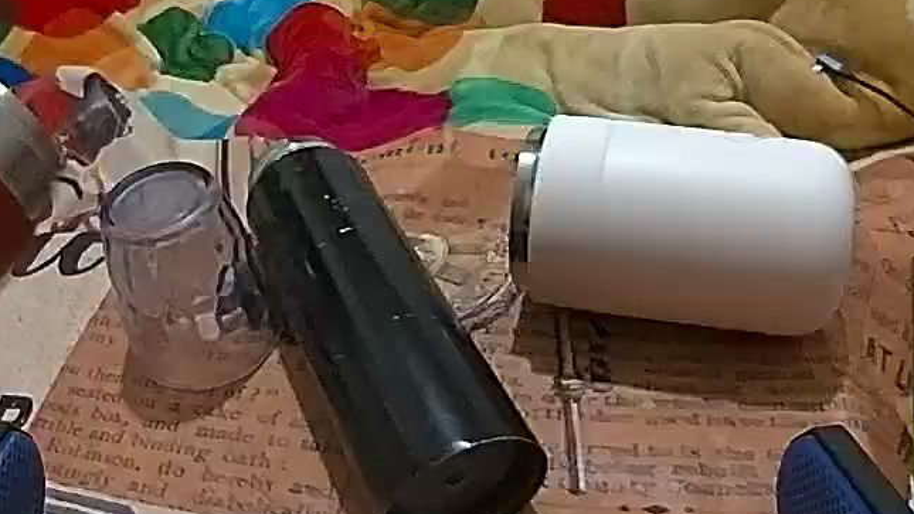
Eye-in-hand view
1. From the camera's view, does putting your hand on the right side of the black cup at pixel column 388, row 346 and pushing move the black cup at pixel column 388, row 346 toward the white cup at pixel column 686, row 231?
No.
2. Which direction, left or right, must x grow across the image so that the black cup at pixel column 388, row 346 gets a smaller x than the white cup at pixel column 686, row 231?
Right.
